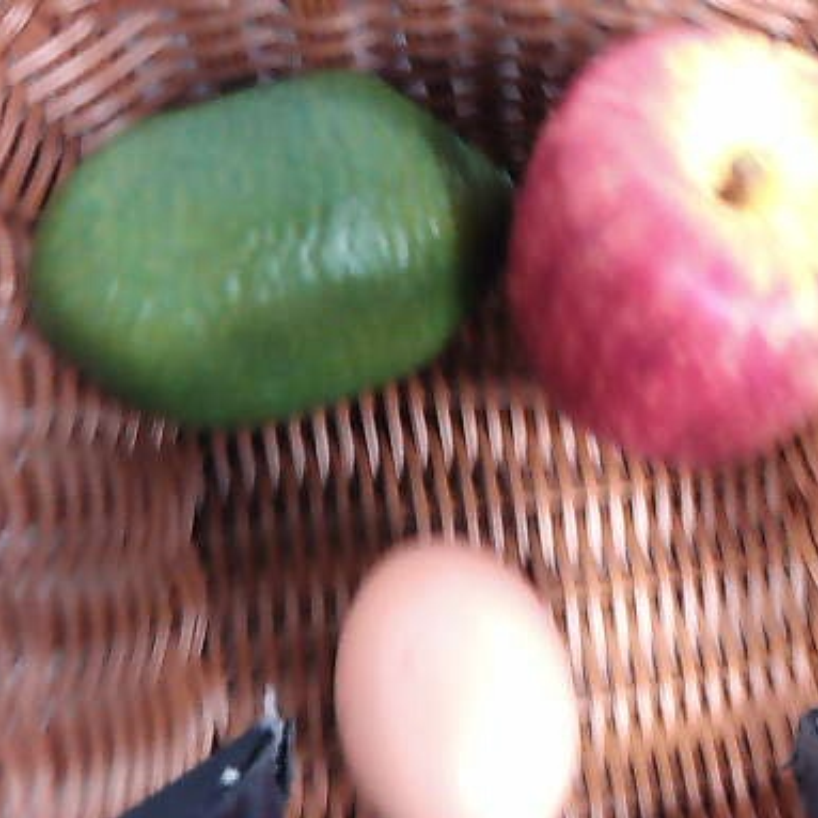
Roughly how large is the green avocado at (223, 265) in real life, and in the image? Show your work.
True size: about 8.6 cm
Endpoints: (37, 320), (508, 181)
Apparent size = sqrt((508 - 37)^2 + (320 - 181)^2) = 491 px
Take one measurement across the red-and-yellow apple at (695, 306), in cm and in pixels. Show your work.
True size: about 7.1 cm
Endpoints: (647, 454), (782, 46)
Apparent size = sqrt((782 - 647)^2 + (454 - 46)^2) = 430 px
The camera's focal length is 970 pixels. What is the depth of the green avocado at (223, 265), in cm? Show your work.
Depth = focal length * true size / apparent size = 970 * 8.6 / 491 = 17.0 cm
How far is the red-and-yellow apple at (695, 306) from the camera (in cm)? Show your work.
Depth = focal length * true size / apparent size = 970 * 7.1 / 430 = 16.0 cm
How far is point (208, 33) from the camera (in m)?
0.181
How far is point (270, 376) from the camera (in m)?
0.168
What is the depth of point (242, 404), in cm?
17.2
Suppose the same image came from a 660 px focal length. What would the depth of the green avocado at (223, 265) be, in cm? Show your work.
Depth = focal length * true size / apparent size = 660 * 8.6 / 491 = 11.6 cm
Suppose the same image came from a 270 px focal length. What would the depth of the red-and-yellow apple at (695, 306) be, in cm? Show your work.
Depth = focal length * true size / apparent size = 270 * 7.1 / 430 = 4.5 cm
